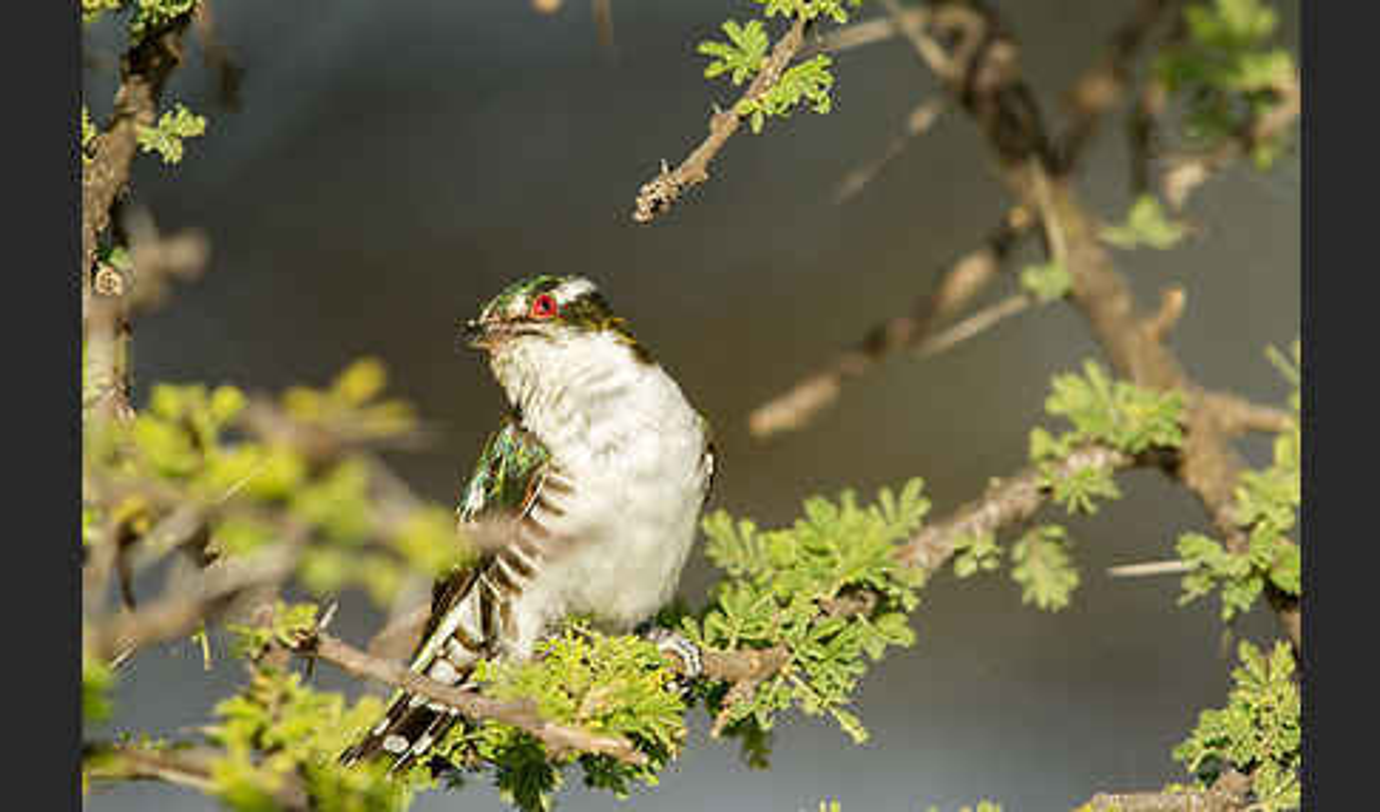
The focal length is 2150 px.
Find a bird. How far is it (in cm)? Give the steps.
Position in the image: (557, 498)
Edges: (393, 770), (626, 322)
Span in pixels = √((626 − 393)² + (770 − 322)²) = 505 px
True span ≈ 16.0 cm
Depth = focal length × true span ÷ span in pixels = 2150 × 16.0 ÷ 505 = 68.1 cm
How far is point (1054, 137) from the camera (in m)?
0.643
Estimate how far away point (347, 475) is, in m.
0.404
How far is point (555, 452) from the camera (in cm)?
68.1
